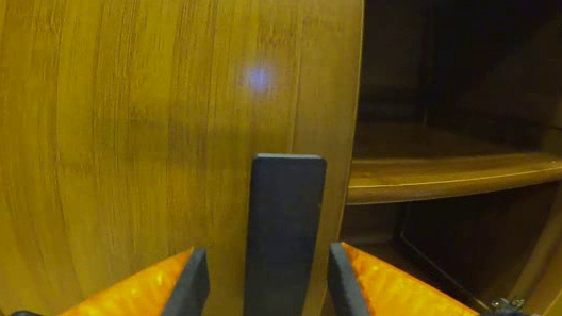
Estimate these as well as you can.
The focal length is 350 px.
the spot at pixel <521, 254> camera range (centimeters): 33.1
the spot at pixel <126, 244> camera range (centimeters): 17.7
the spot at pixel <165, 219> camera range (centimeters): 17.7
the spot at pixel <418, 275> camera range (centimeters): 53.5
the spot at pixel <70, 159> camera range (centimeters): 15.7
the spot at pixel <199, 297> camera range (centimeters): 13.9
